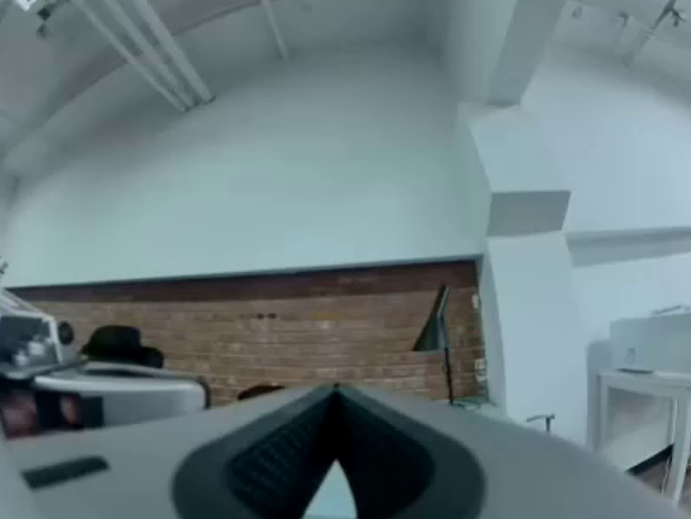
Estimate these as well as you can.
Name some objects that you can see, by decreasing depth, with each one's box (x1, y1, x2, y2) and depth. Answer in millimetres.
black cap: [81, 325, 164, 368]; 1033 mm
black desk lamp: [411, 285, 454, 405]; 897 mm

